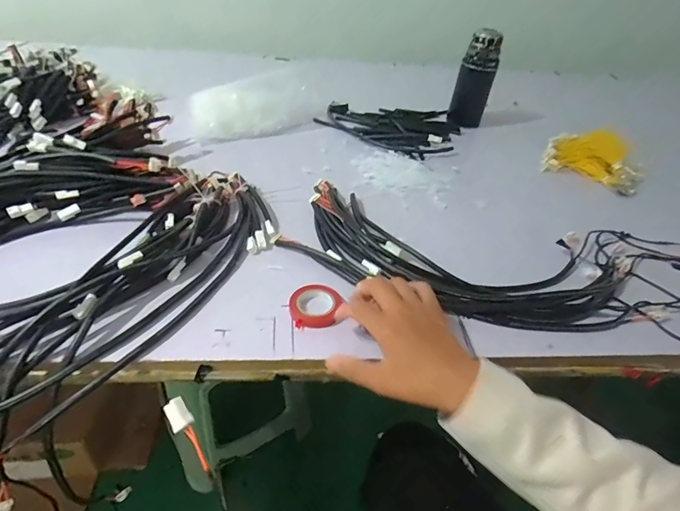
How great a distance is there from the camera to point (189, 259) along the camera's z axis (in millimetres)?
499

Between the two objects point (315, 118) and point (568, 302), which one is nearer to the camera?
point (568, 302)

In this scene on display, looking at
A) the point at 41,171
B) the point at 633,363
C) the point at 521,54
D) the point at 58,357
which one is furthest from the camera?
the point at 521,54

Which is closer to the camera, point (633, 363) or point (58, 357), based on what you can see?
point (58, 357)

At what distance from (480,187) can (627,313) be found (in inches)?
19.88

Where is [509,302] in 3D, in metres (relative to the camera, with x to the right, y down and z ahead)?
(0.197, 0.055, 0.464)

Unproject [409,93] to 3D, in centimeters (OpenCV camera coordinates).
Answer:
(26.9, -62.5, 153.3)

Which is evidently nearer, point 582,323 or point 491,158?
point 582,323

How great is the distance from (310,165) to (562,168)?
0.49 m

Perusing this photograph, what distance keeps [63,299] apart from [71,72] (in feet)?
2.09

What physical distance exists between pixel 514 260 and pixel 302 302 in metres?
0.71

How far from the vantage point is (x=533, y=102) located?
1.00m

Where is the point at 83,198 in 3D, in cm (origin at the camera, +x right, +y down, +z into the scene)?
(-36.4, -8.1, 56.6)

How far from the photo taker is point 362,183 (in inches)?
27.87

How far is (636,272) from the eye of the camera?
1.791 feet

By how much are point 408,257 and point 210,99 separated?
1.926 ft

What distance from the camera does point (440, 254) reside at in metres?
0.79

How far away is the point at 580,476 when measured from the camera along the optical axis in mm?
303

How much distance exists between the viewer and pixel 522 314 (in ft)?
1.50

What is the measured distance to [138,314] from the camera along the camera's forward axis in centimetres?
43.6

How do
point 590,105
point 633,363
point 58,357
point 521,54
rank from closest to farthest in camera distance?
1. point 58,357
2. point 633,363
3. point 590,105
4. point 521,54

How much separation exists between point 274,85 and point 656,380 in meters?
0.82

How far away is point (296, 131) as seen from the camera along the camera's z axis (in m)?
0.86
